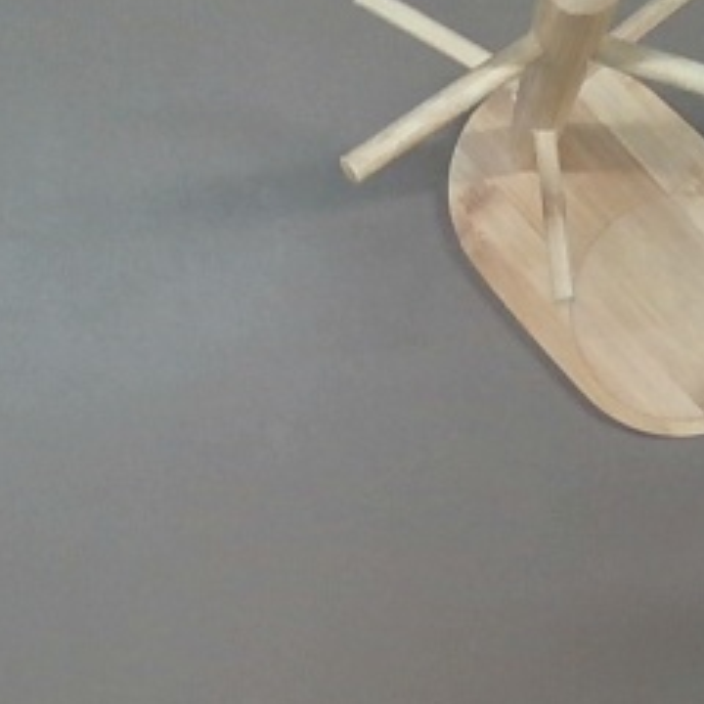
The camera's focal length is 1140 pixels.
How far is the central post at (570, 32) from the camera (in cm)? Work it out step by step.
Physical size ≈ 2.1 cm
Edge pixels: (531, 24), (600, 38)
Size in the image = sqrt((600 - 531)^2 + (38 - 24)^2) = 70 px
Depth = focal length * physical size / size in the image = 1140 * 2.1 / 70 = 34.2 cm
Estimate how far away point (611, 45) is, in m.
0.377
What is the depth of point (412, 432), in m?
0.629
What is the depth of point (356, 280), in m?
0.620
